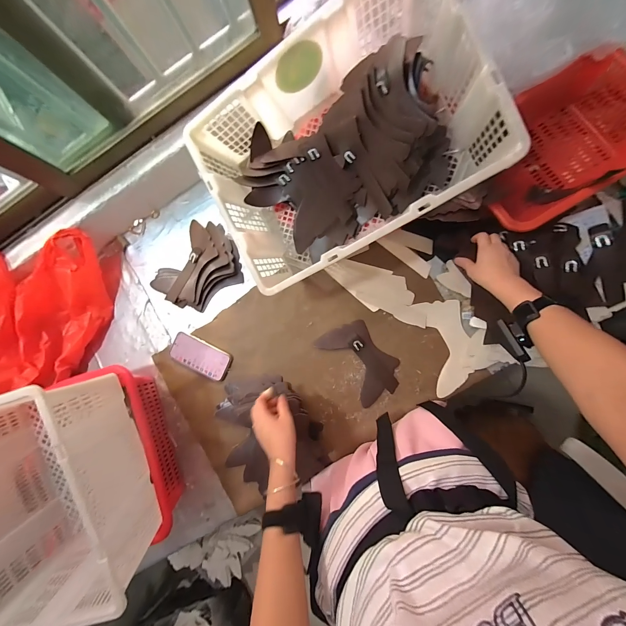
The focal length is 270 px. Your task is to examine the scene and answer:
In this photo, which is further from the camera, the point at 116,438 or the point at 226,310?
the point at 226,310

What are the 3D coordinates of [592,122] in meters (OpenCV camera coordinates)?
(0.586, -0.399, 0.575)

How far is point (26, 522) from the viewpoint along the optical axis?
1.826 ft

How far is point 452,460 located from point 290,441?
254mm

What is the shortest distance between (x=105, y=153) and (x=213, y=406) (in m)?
0.632

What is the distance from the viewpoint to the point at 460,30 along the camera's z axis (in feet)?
1.309

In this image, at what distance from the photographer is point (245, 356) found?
0.689 meters

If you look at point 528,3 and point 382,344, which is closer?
point 528,3

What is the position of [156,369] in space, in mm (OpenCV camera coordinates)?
(-414, 150, 725)

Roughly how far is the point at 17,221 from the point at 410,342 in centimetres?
99.9

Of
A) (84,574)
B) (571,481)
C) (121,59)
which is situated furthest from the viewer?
(121,59)

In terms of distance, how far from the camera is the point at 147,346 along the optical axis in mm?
728

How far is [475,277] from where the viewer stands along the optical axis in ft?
1.722

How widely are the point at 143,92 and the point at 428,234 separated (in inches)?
29.23

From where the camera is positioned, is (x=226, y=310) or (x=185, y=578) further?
(x=185, y=578)

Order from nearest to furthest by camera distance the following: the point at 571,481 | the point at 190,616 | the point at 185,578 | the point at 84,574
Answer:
the point at 84,574, the point at 571,481, the point at 190,616, the point at 185,578

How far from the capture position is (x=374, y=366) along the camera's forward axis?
648 mm

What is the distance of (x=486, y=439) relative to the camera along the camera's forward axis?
861 millimetres

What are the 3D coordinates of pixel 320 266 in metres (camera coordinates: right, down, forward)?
(0.014, -0.084, 0.491)

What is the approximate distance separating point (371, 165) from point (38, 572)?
1063 mm

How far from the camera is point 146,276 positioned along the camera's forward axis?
0.751 metres

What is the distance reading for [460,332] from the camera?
0.629 metres

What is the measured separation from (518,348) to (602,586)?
284mm
